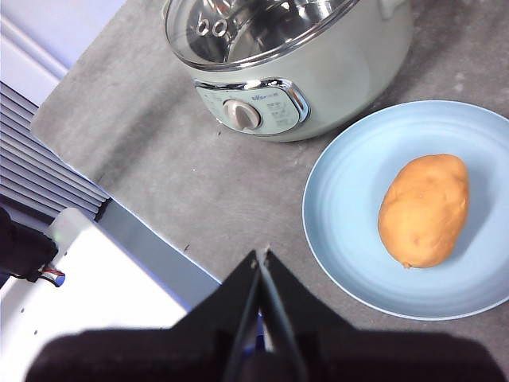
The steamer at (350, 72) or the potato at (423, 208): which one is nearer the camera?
potato

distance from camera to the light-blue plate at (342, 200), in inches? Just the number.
13.9

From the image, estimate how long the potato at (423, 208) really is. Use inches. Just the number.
3.6

